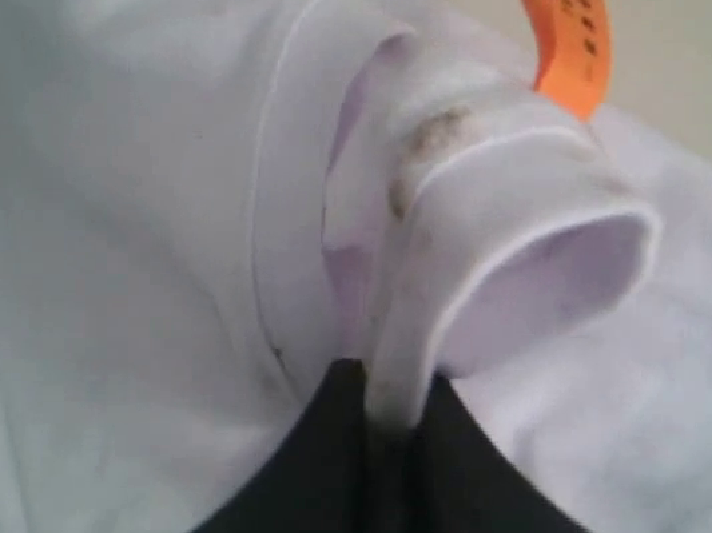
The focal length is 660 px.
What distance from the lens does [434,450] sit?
8.6 cm

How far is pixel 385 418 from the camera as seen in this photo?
99mm

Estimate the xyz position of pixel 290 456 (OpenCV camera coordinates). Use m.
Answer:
(-0.008, 0.024, 0.086)

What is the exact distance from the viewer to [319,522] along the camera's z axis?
0.071 metres

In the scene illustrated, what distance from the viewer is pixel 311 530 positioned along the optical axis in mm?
69

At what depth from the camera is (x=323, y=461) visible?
84 millimetres

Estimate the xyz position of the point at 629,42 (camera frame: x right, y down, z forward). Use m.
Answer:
(0.064, -0.053, 0.151)

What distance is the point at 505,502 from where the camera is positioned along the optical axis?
0.075m

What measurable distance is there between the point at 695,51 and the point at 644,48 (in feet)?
0.035

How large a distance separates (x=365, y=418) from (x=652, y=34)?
0.370 feet

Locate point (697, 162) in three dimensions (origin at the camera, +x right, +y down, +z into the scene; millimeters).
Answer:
(78, -24, 147)

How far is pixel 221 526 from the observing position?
71 millimetres

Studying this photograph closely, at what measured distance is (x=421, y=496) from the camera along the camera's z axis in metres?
0.076

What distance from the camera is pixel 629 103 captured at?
152 millimetres
